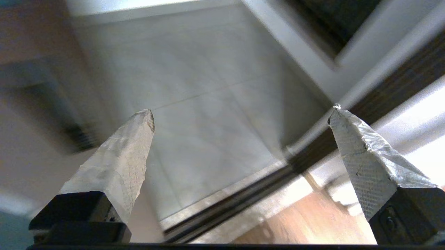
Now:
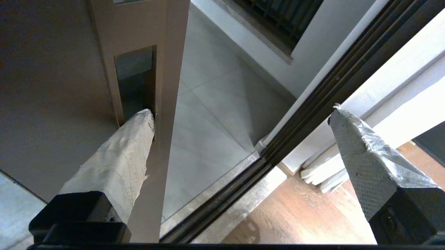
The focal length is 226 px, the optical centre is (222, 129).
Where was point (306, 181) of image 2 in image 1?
[334, 199]
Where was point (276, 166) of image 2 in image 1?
[303, 177]
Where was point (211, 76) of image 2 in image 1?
[250, 75]
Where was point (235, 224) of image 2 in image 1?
[249, 227]
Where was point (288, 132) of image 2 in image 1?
[320, 143]
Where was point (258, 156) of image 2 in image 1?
[284, 162]
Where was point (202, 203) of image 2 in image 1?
[220, 200]
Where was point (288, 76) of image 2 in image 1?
[332, 84]
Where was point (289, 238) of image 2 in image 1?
out of view
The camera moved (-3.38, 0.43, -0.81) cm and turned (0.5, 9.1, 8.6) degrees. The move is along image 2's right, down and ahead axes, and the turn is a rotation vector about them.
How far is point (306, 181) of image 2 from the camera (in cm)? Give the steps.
Same point in image 1: (334, 199)
Lens distortion: small
With the camera's turn undone = (334, 199) rotated by (-0.5, -9.1, -8.6) degrees = (301, 183)
Parallax in x = 301 - 306 = -5 px, too small to triangulate
Depth: about 128.2 cm
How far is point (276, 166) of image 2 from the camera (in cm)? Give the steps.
Same point in image 1: (303, 177)
Lens distortion: small
With the camera's turn undone = (303, 177) rotated by (-0.5, -9.1, -8.6) degrees = (271, 167)
Parallax in x = 271 - 276 = -5 px, too small to triangulate
Depth: about 132.9 cm
